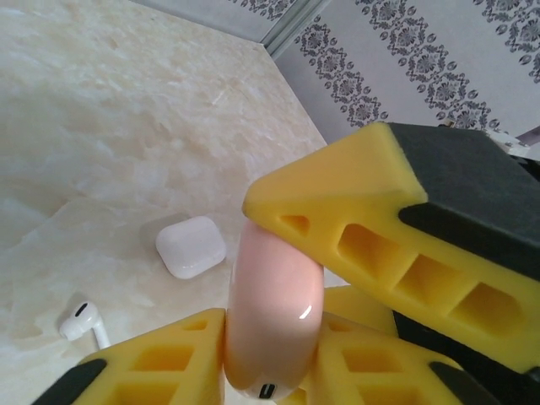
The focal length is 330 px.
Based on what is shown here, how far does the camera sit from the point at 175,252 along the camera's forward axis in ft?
0.82

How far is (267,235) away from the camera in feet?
0.24

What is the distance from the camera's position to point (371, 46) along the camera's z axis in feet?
2.02

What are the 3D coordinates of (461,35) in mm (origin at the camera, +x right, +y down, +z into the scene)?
(322, -278, 535)

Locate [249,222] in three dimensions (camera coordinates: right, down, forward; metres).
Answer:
(-0.004, 0.004, 0.080)

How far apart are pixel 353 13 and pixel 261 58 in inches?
7.71

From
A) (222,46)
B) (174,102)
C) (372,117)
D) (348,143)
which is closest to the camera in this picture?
(348,143)

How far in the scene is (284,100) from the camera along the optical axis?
0.59m

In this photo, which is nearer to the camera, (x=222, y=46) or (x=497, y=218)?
(x=497, y=218)

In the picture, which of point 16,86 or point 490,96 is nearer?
point 16,86

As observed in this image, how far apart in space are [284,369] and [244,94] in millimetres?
470

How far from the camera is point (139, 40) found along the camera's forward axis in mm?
384

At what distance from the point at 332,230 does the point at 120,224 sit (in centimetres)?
22.2

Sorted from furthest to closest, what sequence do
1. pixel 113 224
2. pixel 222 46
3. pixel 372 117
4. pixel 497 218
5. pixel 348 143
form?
pixel 372 117 > pixel 222 46 > pixel 113 224 > pixel 348 143 > pixel 497 218

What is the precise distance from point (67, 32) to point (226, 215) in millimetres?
230

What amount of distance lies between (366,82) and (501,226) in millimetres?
647

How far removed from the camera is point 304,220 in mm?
73

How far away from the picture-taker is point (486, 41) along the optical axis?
519 mm

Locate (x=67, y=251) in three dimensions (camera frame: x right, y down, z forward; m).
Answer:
(-0.128, 0.030, 0.215)

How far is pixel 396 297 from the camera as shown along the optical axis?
6.6 cm

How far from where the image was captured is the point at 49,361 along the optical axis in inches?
7.08

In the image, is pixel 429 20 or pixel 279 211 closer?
pixel 279 211

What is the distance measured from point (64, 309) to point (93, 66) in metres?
0.23
